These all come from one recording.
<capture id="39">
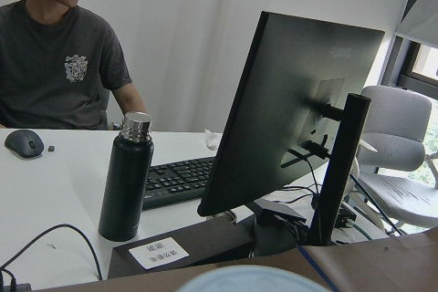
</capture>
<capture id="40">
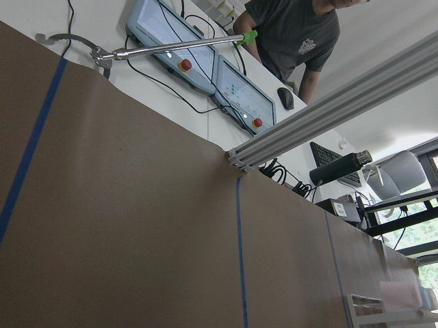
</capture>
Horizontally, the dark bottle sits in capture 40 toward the right.
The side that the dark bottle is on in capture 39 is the left.
